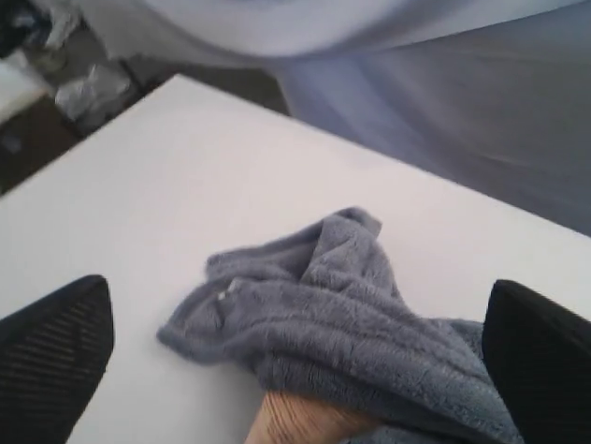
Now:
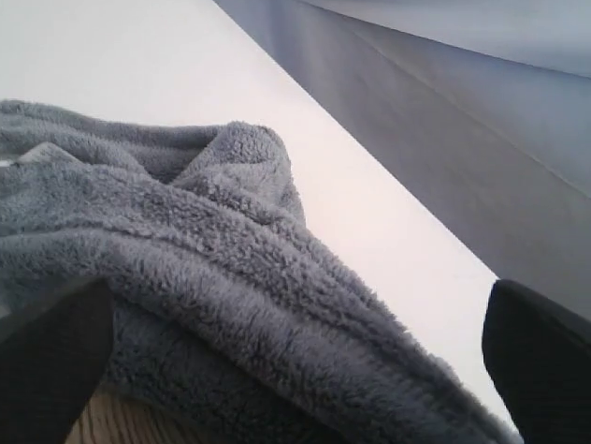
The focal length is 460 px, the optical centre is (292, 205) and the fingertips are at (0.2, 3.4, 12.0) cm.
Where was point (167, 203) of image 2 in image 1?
[292, 296]
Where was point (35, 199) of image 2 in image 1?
[240, 312]
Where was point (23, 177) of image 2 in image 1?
[232, 300]
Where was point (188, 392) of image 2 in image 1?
[322, 386]
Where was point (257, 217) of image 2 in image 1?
[337, 286]
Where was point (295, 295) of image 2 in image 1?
[354, 326]
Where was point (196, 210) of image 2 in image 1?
[303, 296]
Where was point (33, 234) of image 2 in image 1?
[243, 331]
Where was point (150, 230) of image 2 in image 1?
[286, 314]
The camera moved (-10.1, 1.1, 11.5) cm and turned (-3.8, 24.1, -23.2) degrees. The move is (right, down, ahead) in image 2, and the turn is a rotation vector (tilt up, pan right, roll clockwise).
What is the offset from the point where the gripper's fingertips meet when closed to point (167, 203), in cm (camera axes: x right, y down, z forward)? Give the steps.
In image 1: (292, 296)
Lens distortion: small
With the camera's turn undone = (292, 296) rotated by (3.8, -24.1, 23.2) degrees = (58, 223)
Parallax in x = 58 - 167 = -109 px
Pixels from centre = 58 - 292 = -234 px
Depth = (focal length * move right - pixels from centre * move ahead) / parallax = (460 * (-10.1) - (-234) * 11.5) / (-109) = (-4646 - (-2691)) / (-109) = -1955 / (-109) = 17.9 cm
Right of the camera = (x - centre x) * depth / focal length = (167 - 292) * 17.9 / 460 = -4.9 cm
Down from the camera = (y - centre y) * depth / focal length = (203 - 205) * 17.9 / 460 = -0.1 cm
From the fingertips = (right, down, depth) - fingertips = (-4.9, -0.1, 17.9) - (0.2, 3.4, 12.0) = (-5.1, -3.5, 5.9) cm
Between the fingers? no
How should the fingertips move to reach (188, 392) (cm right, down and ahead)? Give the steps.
In image 1: (322, 386)
Lens distortion: small
With the camera's turn undone = (322, 386) rotated by (3.8, -24.1, 23.2) degrees = (52, 324)
Parallax in x = 52 - 188 = -136 px
Pixels from centre = 52 - 292 = -240 px
Depth = (focal length * move right - pixels from centre * move ahead) / parallax = (460 * (-10.1) - (-240) * 11.5) / (-136) = (-4646 - (-2760)) / (-136) = -1886 / (-136) = 13.9 cm
Right of the camera = (x - centre x) * depth / focal length = (188 - 292) * 13.9 / 460 = -3.1 cm
Down from the camera = (y - centre y) * depth / focal length = (392 - 205) * 13.9 / 460 = 5.7 cm
From the fingertips = (right, down, depth) - fingertips = (-3.1, 5.7, 13.9) - (0.2, 3.4, 12.0) = (-3.3, 2.3, 1.9) cm
Between the fingers? no
